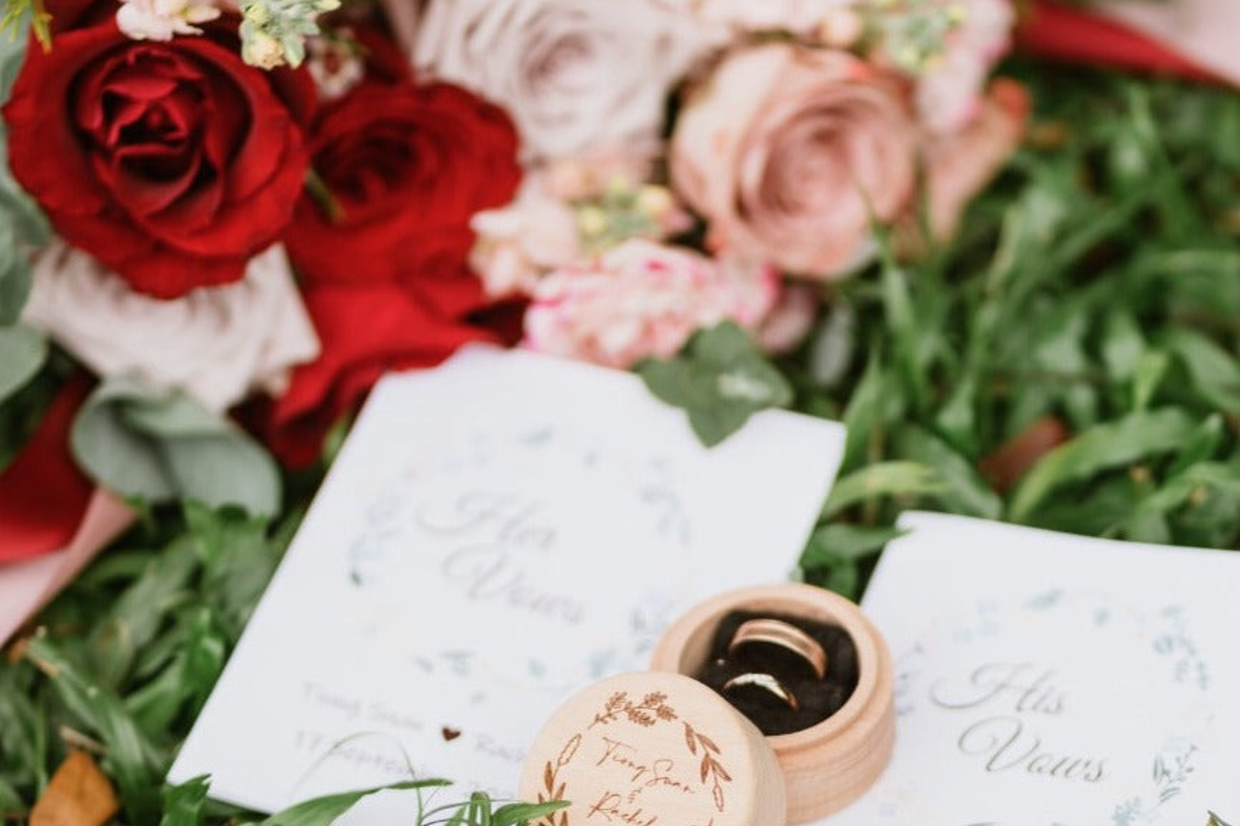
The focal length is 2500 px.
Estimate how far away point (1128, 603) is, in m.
0.53
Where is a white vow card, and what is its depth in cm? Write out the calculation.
Pixel: (490, 577)
Edges: (169, 775), (789, 413)
Apparent span = √((789 − 169)² + (775 − 413)²) = 718 px
Real span ≈ 16.0 cm
Distance = focal length × real span ÷ apparent span = 2500 × 16.0 ÷ 718 = 55.7 cm
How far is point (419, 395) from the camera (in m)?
0.59
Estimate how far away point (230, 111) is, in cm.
53.6
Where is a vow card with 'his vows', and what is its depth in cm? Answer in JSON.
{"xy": [1045, 793], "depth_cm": 50.8}
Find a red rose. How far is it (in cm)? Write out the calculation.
Pixel: (390, 245)
Edges: (308, 461), (445, 85)
Apparent span = √((445 − 308)² + (461 − 85)²) = 400 px
Real span ≈ 9.3 cm
Distance = focal length × real span ÷ apparent span = 2500 × 9.3 ÷ 400 = 58.1 cm
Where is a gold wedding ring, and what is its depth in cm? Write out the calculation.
Pixel: (781, 641)
Edges: (738, 627), (824, 657)
Apparent span = √((824 − 738)² + (657 − 627)²) = 91 px
Real span ≈ 1.8 cm
Distance = focal length × real span ÷ apparent span = 2500 × 1.8 ÷ 91 = 49.5 cm
